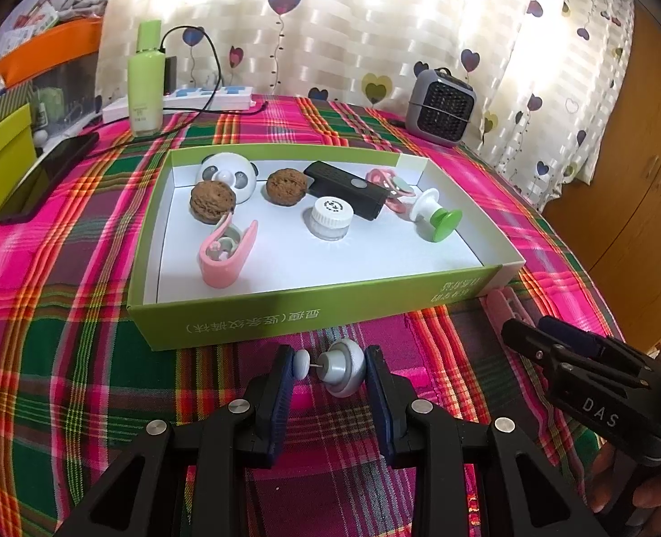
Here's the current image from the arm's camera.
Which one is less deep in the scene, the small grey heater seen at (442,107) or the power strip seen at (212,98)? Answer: the power strip
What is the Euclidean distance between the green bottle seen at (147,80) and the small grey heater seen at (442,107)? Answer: 17.3 in
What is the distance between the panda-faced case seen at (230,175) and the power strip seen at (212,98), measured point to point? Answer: 10.5 in
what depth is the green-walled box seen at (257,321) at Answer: 4.5 in
